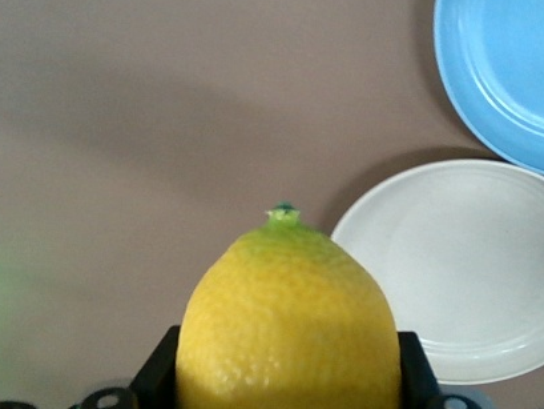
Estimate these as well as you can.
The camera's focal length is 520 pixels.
Straight-line distance, the beige-pink plate at (480,267) to pixel (262,107): 0.195 metres.
In this image, the depth of pixel (262,107) is roughly 0.345 metres.
The depth of the yellow lemon at (290,341) is 0.114 metres.
The range from the camera to the beige-pink plate at (480,267) is 0.366 metres.
Pixel (246,311) is at a depth of 0.120 metres.
Straight-line distance, pixel (474,296) to the yellow lemon at (290,341): 0.306 metres.
